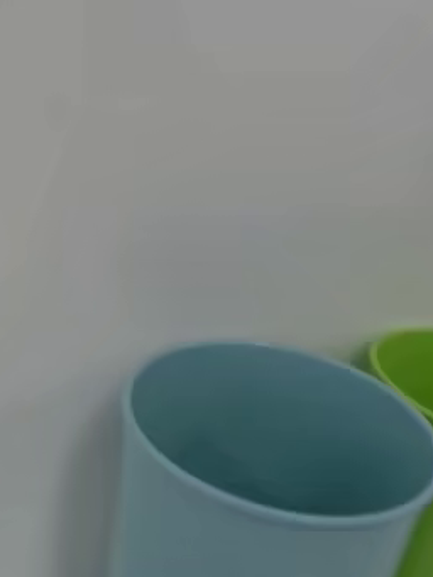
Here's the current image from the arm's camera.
Query: farther from camera: the light blue bin located at (256, 569) or pixel (222, 269)?
[1] pixel (222, 269)
[2] the light blue bin located at (256, 569)
Result: 1
Query: Depth comparison between pixel (330, 518) and pixel (430, 557): which is farther?
[1] pixel (330, 518)
[2] pixel (430, 557)
Result: 2
Query: If you stretched a string from the light blue bin located at (256, 569) straight to pixel (315, 75), how long would it be?
[1] 12.1 centimeters
[2] 17.7 centimeters
[3] 8.2 centimeters
[4] 26.0 centimeters
Result: 4
Query: Depth of pixel (90, 391) from the viewer?
[1] 38.9 centimeters
[2] 65.3 centimeters
Result: 1
